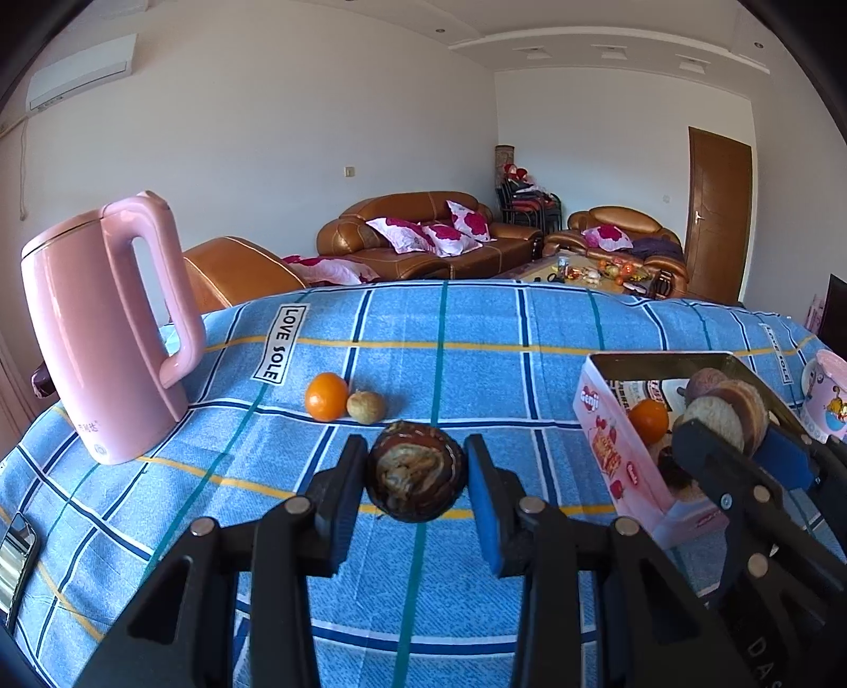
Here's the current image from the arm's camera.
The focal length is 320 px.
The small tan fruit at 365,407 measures 30 millimetres across.
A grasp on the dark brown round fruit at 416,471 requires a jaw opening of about 35 millimetres.
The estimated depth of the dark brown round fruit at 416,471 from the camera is 100 millimetres.
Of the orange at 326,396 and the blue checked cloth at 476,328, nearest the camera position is the orange.
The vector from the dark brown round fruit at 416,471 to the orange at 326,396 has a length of 159 millimetres.
